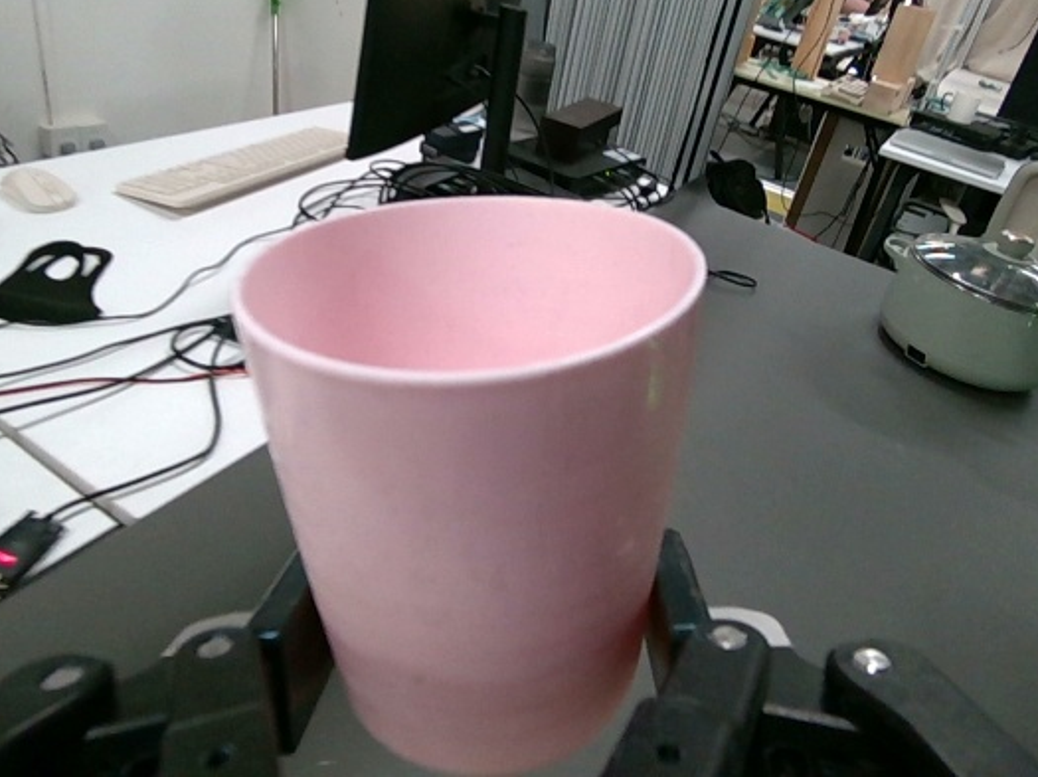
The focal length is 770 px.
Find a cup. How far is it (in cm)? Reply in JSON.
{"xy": [481, 424], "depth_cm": 8.6}
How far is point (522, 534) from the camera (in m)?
0.095
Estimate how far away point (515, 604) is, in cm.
10.2
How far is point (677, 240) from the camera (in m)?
0.127
